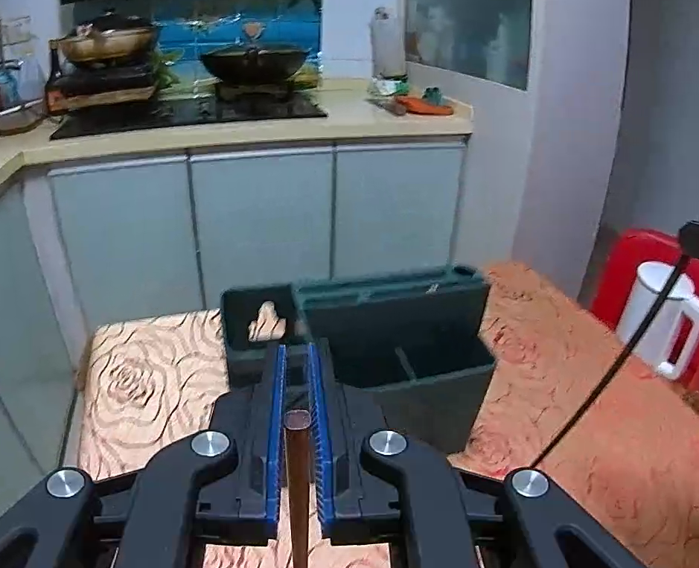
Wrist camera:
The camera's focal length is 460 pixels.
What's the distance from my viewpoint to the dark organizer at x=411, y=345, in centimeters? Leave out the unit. 37.1
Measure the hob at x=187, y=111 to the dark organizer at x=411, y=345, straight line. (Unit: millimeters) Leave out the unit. 1077
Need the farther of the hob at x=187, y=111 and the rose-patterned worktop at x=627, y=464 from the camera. hob
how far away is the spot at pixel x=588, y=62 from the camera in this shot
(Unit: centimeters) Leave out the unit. 89.2
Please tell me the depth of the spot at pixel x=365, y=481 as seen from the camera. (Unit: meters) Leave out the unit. 0.073
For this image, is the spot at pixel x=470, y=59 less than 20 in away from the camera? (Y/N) N
